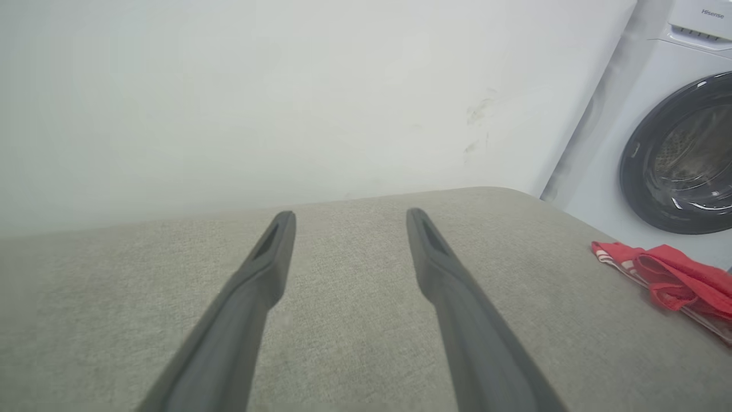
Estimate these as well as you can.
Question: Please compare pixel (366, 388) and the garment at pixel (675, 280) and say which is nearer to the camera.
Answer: Pixel (366, 388)

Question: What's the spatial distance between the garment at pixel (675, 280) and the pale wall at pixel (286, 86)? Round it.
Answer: ~56 centimeters

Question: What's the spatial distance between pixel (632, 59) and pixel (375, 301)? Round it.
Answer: ~101 centimeters

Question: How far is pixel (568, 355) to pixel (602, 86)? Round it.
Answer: ~96 centimeters

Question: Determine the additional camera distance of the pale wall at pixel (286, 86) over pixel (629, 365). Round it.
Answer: ~24 centimeters

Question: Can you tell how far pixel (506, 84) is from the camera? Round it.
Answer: ~69 centimeters

